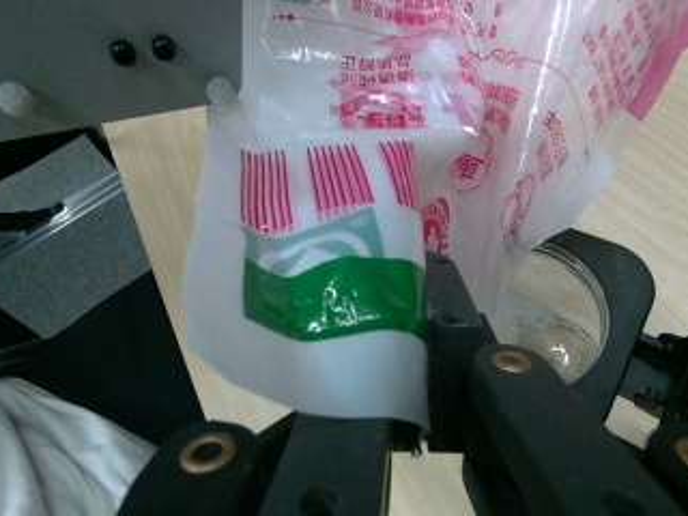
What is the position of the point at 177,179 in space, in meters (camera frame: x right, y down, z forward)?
(-0.125, -0.059, 0.359)

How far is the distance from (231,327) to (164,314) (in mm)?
384

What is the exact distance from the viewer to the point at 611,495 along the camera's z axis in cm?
4.8

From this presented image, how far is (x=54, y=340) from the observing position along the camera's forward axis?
44.4 cm

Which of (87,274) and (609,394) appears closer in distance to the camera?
(609,394)

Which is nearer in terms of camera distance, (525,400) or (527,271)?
(525,400)

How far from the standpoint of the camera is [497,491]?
6.7cm

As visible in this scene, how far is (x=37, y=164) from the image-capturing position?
144.5 cm

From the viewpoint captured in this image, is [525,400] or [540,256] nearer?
[525,400]

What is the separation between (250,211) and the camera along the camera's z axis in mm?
81

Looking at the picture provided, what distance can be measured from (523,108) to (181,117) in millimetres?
325

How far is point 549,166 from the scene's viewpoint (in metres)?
0.145

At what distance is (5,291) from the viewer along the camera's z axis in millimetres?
1250

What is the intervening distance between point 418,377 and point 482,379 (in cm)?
1.1

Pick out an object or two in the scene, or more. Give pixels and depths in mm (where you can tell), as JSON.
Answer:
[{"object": "clear glass jar", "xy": [557, 312]}, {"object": "plastic bag", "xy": [342, 235], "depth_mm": 77}]

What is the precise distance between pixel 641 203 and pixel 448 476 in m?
0.175

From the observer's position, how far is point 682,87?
0.268 m

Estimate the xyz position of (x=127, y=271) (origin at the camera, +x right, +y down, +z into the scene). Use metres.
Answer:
(-0.523, 0.034, 1.159)
